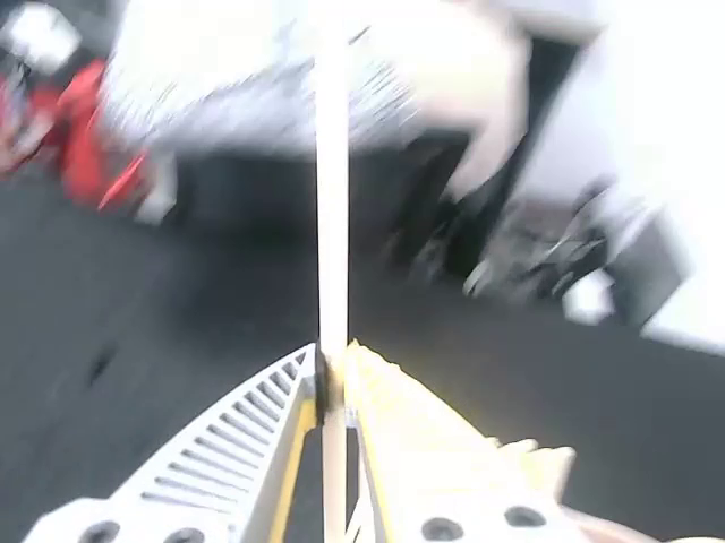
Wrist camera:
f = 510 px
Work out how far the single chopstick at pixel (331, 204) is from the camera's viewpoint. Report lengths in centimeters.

About 12.1 centimeters.

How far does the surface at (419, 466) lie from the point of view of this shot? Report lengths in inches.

About 3.4 inches.

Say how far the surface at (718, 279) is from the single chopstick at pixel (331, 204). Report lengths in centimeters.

About 123.6 centimeters.

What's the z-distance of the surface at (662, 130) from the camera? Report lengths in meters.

About 1.327 meters.

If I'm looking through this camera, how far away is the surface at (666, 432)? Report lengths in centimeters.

About 47.0 centimeters.

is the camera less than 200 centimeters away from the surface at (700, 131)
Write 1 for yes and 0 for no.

1

